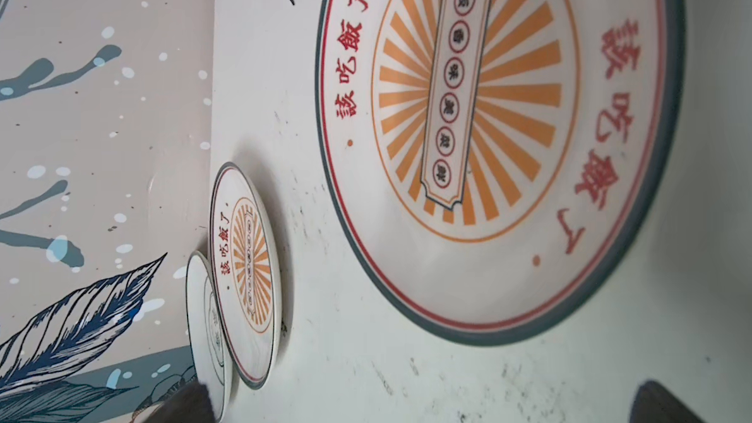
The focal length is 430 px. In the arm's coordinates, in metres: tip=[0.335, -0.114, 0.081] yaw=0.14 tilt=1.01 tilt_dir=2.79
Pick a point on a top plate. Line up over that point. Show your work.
Top plate: at (245, 269)
Where the gripper would land: (589, 323)
Error right in the picture ≈ -0.334 m
Error up in the picture ≈ -0.061 m (measured in the arm's xy plane; from this camera angle, the point appears above the landing spot)
Picture right, in the arm's axes = (cos(yaw), sin(yaw)) = (cos(0.14), sin(0.14)) = (0.990, 0.140)
Picture up, in the arm's axes = (-sin(yaw), cos(yaw)) = (-0.140, 0.990)
Move = error right × picture right + error up × picture up = -0.334 × (0.990, 0.140) + (-0.061) × (-0.140, 0.990) = (-0.322, -0.107) m
Target = tip + move = (0.335, -0.114) + (-0.322, -0.107) = (0.013, -0.221) m
Distance to move = √((-0.322)² + (-0.107)²) = 0.339 m
Lined up already (within 0.02 m)? 0.339 ≥ 0.02, so no
